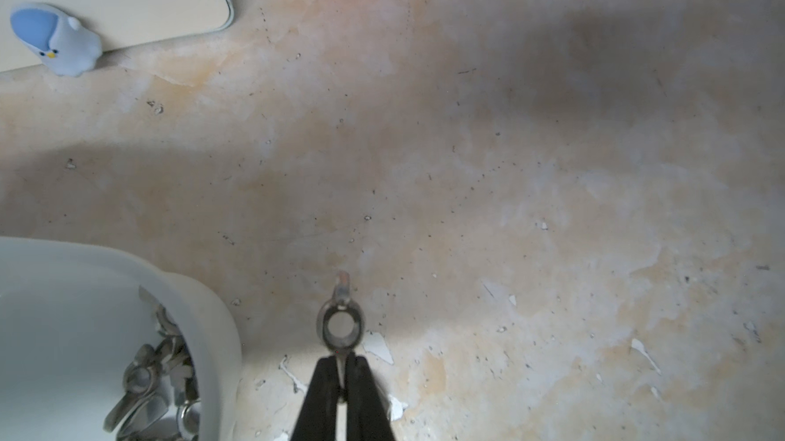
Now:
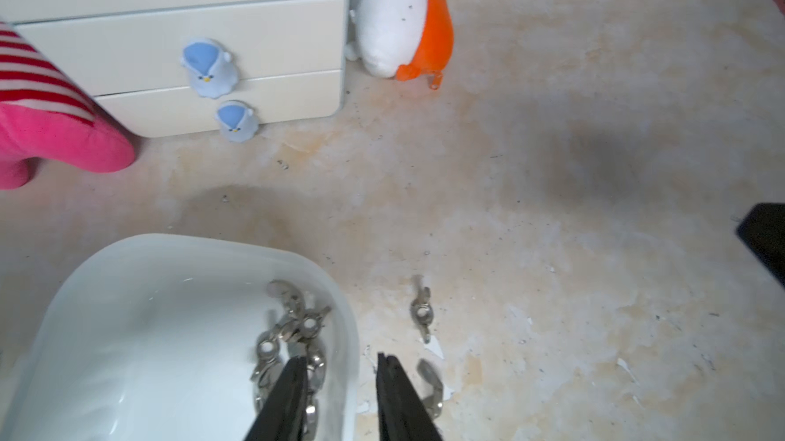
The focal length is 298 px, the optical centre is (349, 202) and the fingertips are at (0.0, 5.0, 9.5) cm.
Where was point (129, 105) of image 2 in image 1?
out of view
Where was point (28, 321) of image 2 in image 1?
out of view
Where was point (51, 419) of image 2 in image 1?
out of view
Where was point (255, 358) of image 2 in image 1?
[123, 393]
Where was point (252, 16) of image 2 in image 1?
out of view
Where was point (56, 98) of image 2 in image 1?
out of view
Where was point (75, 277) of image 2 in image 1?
out of view
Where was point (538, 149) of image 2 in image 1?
[526, 57]
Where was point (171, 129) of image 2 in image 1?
out of view
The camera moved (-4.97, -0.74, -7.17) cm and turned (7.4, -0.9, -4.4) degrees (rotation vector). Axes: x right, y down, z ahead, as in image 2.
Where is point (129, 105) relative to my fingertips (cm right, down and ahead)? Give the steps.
In image 1: out of view, so can't triangulate
Estimated depth ≈ 20.9 cm
Right of the camera ≈ -15.5 cm
Down from the camera ≈ -6.4 cm
Offset = (right, down, depth) − fingertips = (-15.5, -6.4, 20.9) − (0.0, 5.0, 9.5) = (-15.5, -11.4, 11.4) cm
Between the fingers? no
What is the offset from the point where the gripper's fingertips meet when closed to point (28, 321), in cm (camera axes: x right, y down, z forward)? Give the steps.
In image 1: out of view, so can't triangulate
Estimated depth ≈ 20.7 cm
Right of the camera ≈ -22.5 cm
Down from the camera ≈ 7.8 cm
Offset = (right, down, depth) − fingertips = (-22.5, 7.8, 20.7) − (0.0, 5.0, 9.5) = (-22.5, 2.8, 11.2) cm
Between the fingers? no
